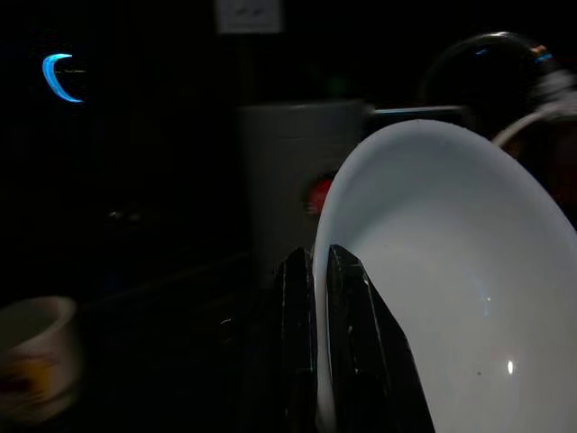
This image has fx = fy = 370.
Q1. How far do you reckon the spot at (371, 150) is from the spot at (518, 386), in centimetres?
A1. 11

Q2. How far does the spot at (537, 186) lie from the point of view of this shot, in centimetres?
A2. 15

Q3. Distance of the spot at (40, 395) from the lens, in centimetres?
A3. 31

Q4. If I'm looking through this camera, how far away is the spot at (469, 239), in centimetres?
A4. 16

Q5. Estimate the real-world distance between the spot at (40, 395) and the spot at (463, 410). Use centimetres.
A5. 34

